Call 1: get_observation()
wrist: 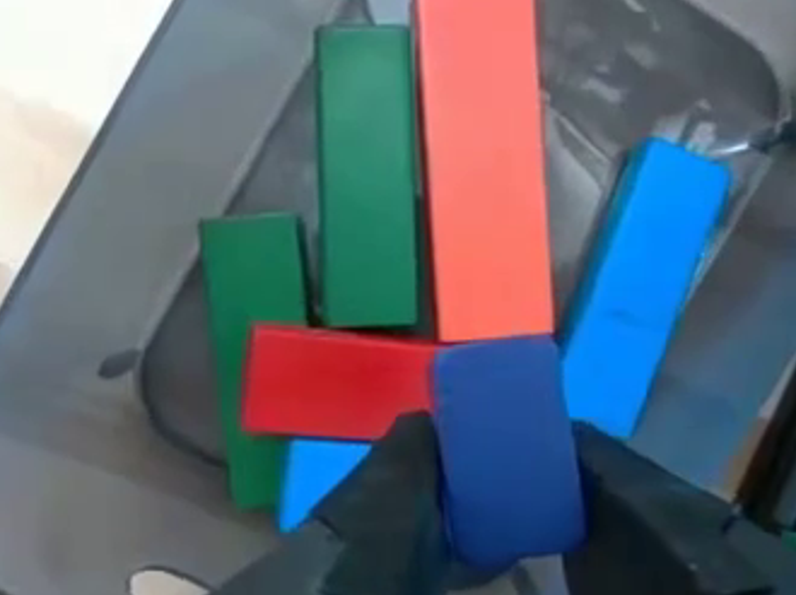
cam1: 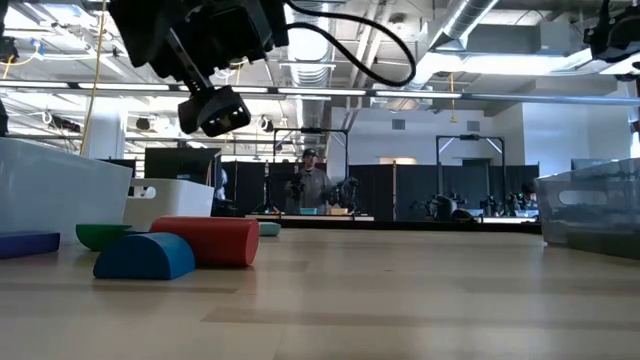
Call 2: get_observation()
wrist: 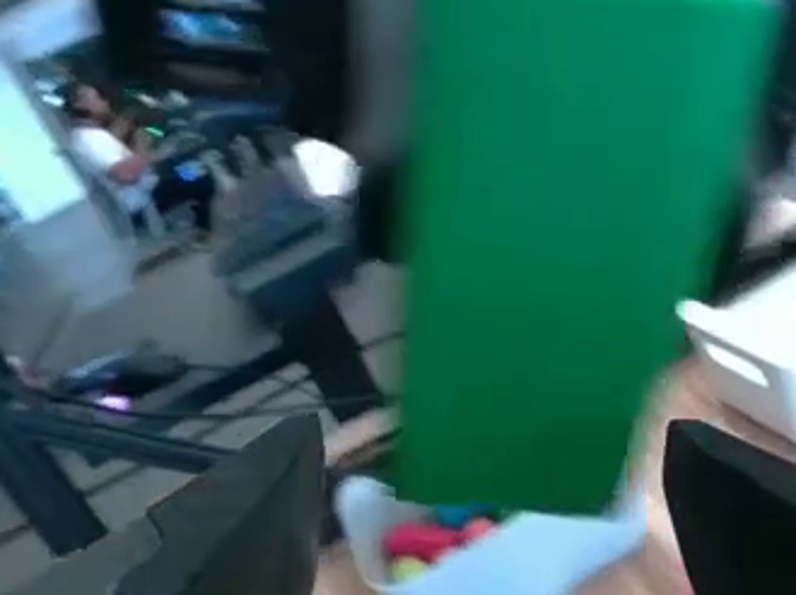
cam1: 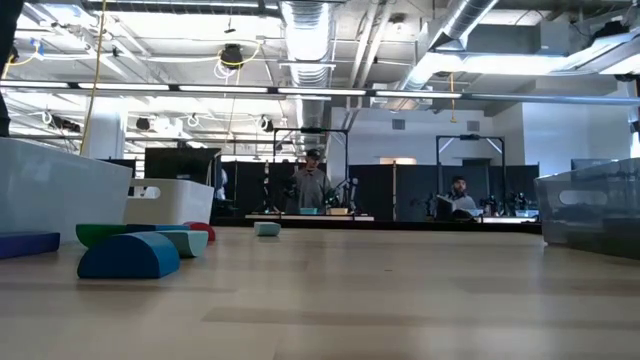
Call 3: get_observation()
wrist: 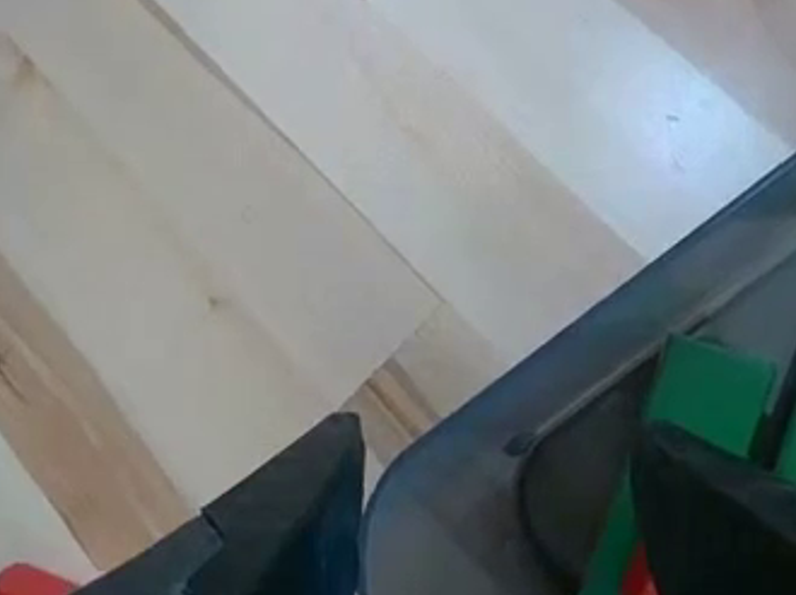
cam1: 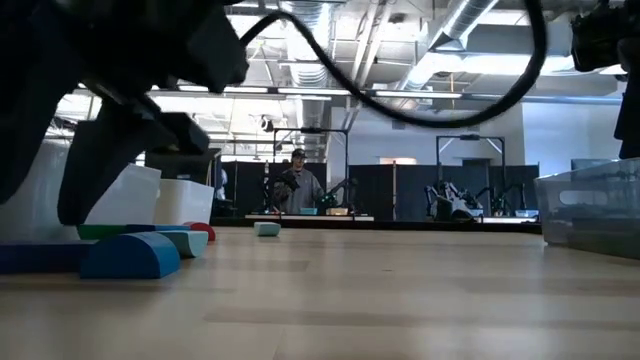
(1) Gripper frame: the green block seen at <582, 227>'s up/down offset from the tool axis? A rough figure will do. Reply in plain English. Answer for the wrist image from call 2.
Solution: In the end effector frame, the vertical misalignment between the approach axis and the green block seen at <582, 227> is 4 cm up.
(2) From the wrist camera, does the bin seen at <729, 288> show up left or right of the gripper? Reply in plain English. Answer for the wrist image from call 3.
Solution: Aligning the TCP with the bin seen at <729, 288> requires a shift to the right.
